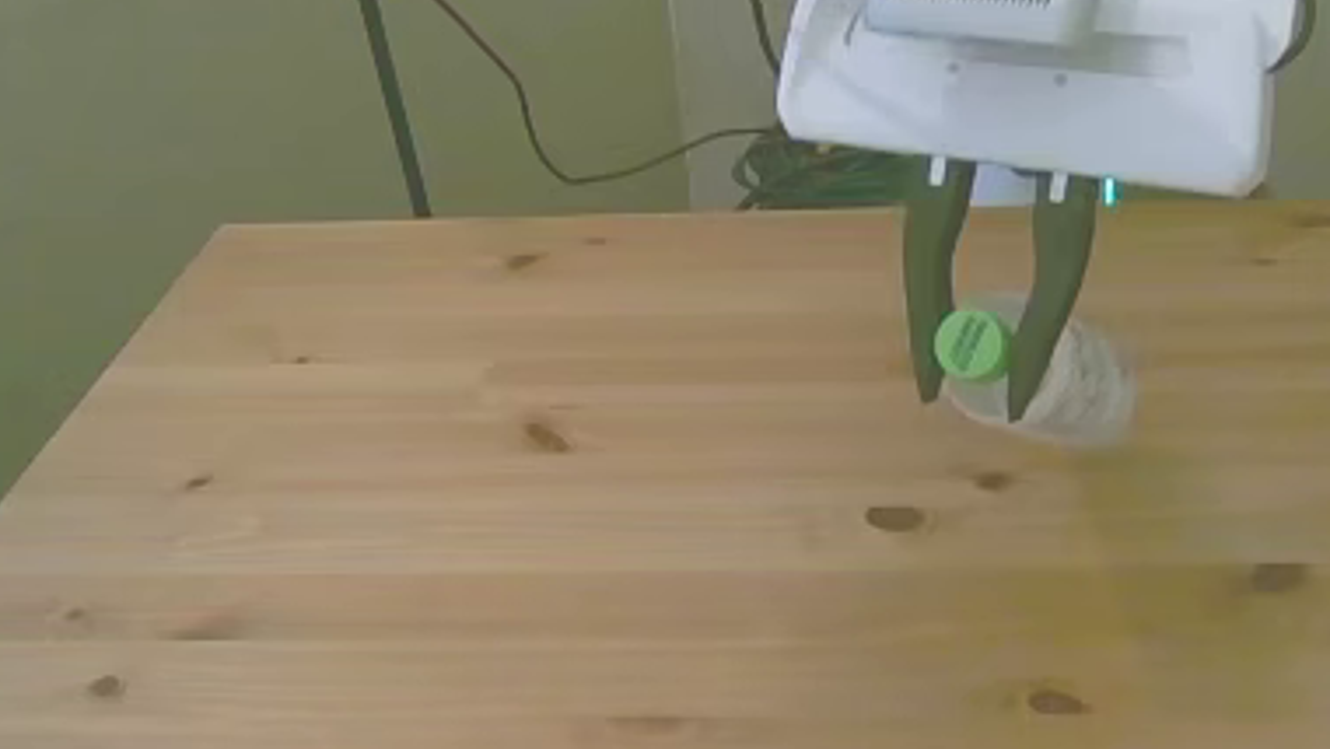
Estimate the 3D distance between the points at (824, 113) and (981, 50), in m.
0.072
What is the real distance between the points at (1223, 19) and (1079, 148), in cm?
7.0
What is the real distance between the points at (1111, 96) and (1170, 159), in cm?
3.4
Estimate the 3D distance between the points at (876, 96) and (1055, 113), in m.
0.076
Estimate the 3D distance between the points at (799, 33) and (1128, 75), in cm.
13.9
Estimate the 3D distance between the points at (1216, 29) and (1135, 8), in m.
0.031
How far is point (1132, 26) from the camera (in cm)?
51.7
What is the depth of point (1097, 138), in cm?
52.3
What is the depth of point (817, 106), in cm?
57.3
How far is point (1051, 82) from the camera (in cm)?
53.1
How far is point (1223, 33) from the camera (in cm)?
50.2
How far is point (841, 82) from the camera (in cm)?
56.9
